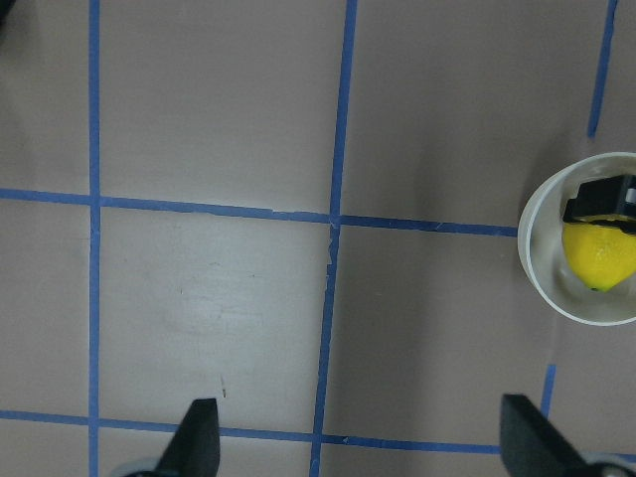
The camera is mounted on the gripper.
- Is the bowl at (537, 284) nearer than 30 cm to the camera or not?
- no
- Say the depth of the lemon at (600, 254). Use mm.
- Somewhere near 400 mm.
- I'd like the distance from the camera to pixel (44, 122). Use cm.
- Roughly 44.3 cm.
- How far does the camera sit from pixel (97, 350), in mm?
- Pixel (97, 350) sits about 478 mm away.
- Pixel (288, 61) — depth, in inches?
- Somewhere near 17.1 in.
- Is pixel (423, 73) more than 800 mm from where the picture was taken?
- no
